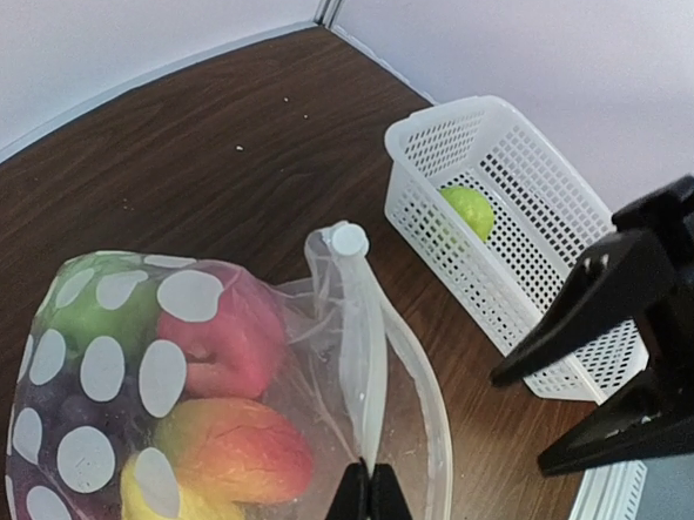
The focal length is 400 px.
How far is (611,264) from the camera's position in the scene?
0.111 metres

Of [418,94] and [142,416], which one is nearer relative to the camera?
[142,416]

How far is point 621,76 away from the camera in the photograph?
1.377 feet

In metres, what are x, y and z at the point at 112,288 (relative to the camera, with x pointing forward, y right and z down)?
(0.211, -0.143, 0.016)

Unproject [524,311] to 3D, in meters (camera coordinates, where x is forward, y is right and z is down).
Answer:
(0.304, 0.147, 0.042)

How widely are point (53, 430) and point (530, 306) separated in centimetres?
34.5

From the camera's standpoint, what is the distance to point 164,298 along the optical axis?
0.203 metres

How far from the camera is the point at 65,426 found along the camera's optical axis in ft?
0.559

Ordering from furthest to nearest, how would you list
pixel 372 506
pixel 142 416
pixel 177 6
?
pixel 177 6
pixel 142 416
pixel 372 506

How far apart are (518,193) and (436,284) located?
207mm

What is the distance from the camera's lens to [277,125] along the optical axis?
449 millimetres

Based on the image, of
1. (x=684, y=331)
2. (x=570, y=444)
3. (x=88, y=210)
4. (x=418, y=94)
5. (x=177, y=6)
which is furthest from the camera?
(x=418, y=94)

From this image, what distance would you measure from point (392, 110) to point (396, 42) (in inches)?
6.99

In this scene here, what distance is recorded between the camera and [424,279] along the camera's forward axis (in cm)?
40.7

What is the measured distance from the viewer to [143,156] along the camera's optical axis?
36.5 centimetres

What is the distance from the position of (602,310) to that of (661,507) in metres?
0.550

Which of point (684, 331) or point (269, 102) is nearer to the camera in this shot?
point (684, 331)

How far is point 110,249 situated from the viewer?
304 millimetres

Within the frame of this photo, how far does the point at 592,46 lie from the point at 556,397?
46.7 cm

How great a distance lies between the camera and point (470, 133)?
1.558ft

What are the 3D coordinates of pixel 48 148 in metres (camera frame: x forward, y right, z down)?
(0.328, -0.317, -0.121)

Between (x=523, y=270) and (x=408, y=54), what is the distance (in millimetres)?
416

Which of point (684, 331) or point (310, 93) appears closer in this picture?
point (684, 331)
